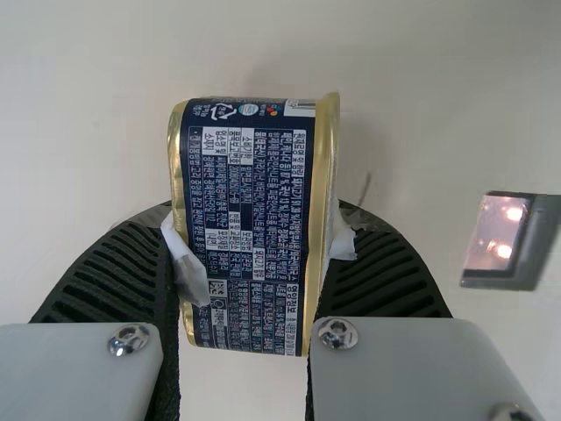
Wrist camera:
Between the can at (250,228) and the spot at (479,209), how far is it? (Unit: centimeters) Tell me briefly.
They're about 14.2 cm apart.

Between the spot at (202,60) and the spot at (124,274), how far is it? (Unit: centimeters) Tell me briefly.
They're about 10.1 cm apart.

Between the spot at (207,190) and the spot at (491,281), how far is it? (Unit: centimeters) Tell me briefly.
They're about 18.1 cm apart.

